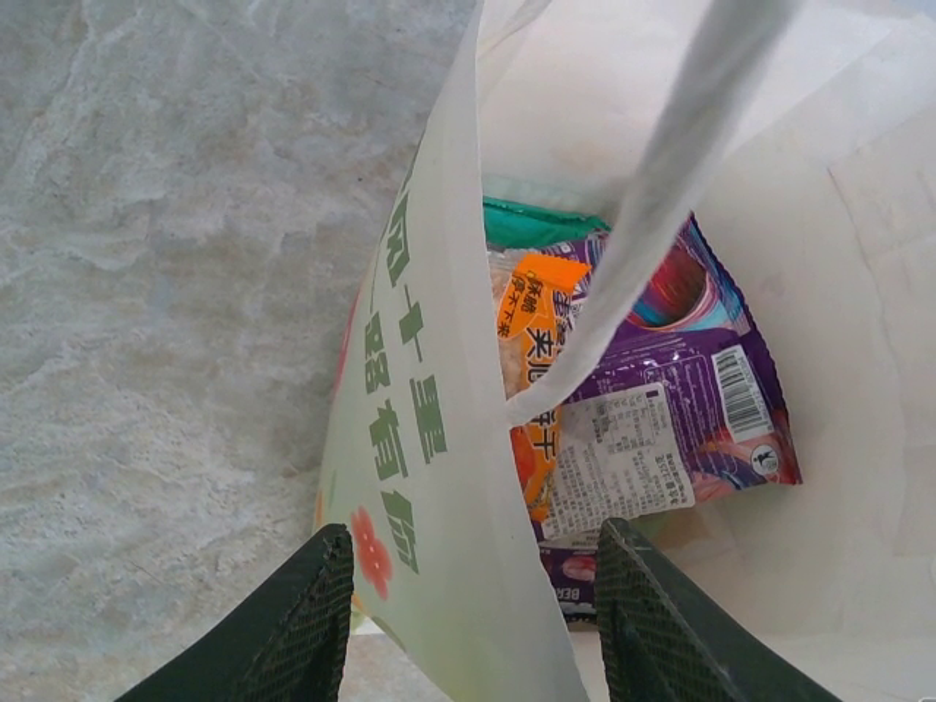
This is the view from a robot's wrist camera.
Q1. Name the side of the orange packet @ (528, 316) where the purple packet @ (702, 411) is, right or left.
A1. right

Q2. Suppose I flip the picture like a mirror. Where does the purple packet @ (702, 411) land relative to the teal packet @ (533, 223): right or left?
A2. left

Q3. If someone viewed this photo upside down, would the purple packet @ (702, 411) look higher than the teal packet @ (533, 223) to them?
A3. yes

